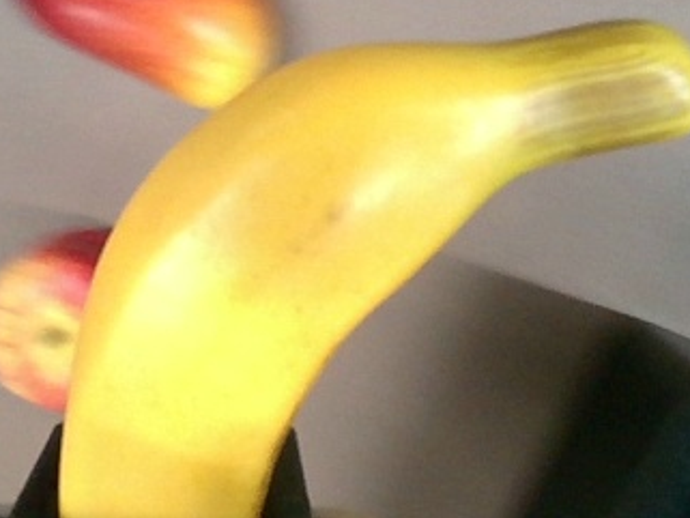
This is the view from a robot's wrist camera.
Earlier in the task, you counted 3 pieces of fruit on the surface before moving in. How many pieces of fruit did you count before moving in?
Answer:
3 pieces
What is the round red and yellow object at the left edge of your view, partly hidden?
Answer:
An apple
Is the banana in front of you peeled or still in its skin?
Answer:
The banana is still in its skin.
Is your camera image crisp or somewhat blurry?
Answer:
Somewhat blurry
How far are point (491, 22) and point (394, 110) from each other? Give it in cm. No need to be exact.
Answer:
Close to 23 centimeters.
